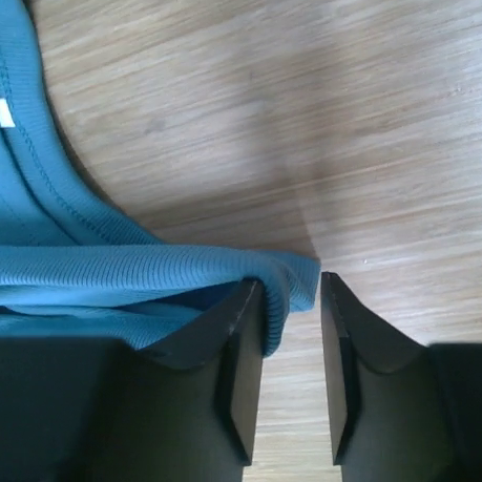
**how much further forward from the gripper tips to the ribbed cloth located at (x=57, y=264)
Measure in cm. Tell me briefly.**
Estimated 0.8cm.

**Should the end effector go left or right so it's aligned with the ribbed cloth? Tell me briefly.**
Easy: left.

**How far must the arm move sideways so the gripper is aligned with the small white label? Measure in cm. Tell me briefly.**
Just about 11.5cm to the left.

